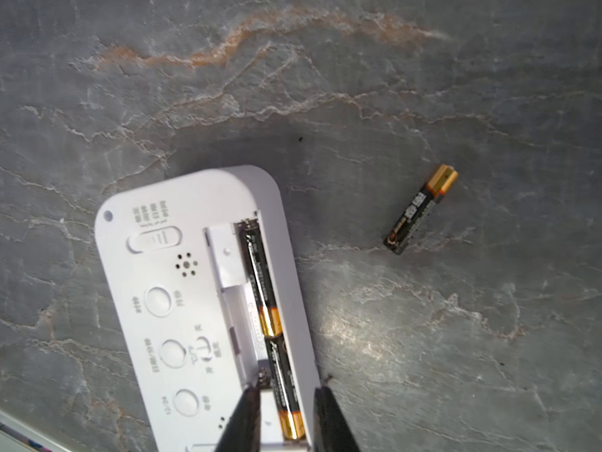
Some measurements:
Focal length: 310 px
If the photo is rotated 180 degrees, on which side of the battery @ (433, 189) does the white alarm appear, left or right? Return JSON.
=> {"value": "right"}
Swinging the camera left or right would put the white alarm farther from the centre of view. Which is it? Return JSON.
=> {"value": "right"}
